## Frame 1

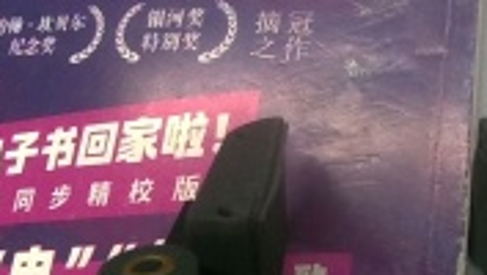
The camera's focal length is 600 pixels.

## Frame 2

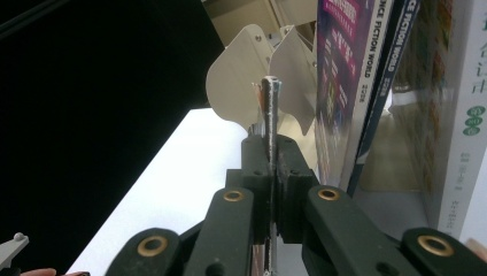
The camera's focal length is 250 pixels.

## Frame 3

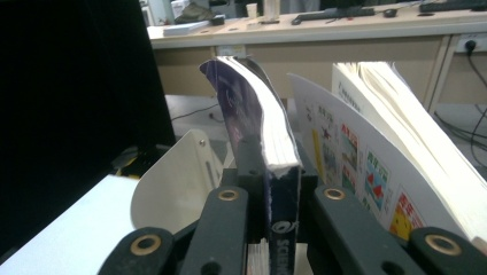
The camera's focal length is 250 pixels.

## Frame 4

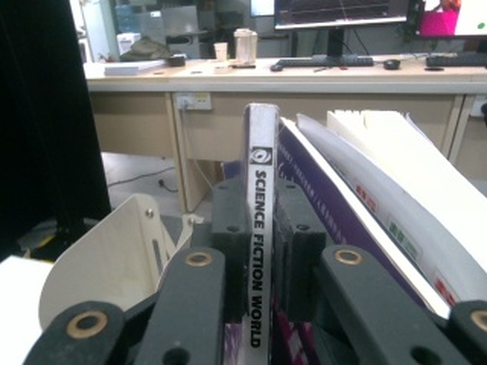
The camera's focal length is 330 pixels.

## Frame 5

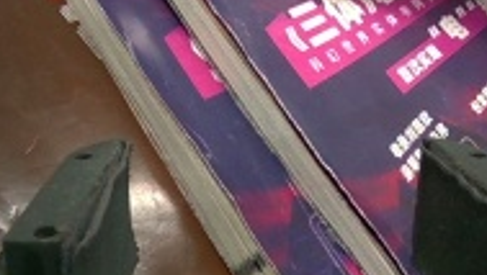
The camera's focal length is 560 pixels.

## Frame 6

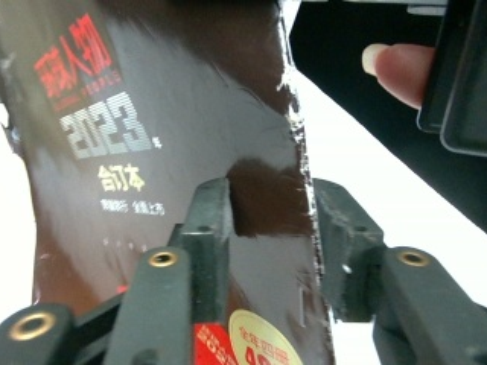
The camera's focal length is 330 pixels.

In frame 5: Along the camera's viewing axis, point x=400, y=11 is 0.211m out.
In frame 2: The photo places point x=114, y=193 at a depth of 1.252m.
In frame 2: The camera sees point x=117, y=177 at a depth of 1.268m.
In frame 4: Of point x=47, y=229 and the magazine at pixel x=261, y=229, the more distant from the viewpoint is point x=47, y=229.
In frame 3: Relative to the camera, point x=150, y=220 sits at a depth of 0.281m.
